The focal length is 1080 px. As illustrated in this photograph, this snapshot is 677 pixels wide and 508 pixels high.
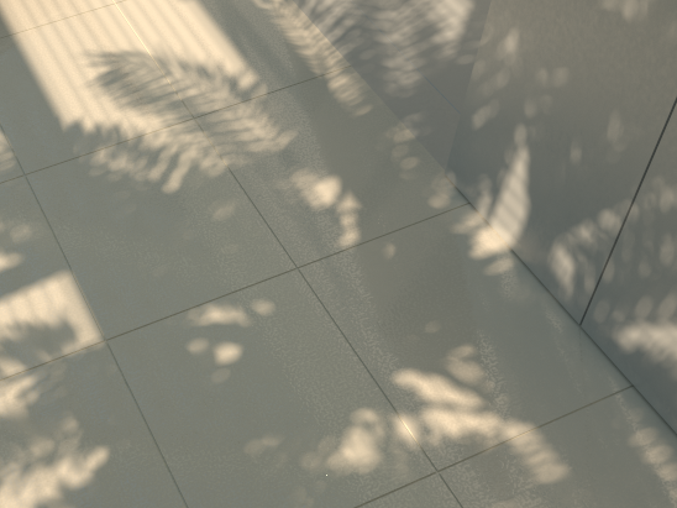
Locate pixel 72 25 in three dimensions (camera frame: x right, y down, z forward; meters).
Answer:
(-1.38, -1.17, 5.75)

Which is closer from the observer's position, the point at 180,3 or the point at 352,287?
the point at 352,287

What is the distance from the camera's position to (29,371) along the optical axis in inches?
159

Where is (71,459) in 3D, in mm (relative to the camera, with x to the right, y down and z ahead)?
(-947, 722, 3730)

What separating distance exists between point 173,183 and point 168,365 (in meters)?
1.06

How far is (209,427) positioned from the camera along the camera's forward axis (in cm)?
381

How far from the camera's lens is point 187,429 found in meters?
3.81

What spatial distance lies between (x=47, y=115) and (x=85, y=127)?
23 centimetres

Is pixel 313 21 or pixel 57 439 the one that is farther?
pixel 313 21

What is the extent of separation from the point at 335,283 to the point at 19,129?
1836 millimetres

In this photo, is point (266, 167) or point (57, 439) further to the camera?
point (266, 167)

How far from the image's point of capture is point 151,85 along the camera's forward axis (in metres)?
5.33

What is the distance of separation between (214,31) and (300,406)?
2.49 m

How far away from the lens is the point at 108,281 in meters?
4.37

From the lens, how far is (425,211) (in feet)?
15.1

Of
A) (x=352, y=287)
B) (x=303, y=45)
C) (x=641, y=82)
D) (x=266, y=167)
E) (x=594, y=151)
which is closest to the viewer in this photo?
(x=641, y=82)

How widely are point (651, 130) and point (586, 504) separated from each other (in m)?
1.24

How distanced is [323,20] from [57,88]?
1.38 m

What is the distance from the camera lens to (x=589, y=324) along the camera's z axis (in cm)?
403

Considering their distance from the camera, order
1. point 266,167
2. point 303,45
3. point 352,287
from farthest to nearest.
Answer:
1. point 303,45
2. point 266,167
3. point 352,287

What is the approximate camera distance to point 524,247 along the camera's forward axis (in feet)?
14.2

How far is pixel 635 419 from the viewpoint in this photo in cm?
377

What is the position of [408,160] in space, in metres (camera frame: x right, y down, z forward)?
(0.31, -0.40, 4.85)
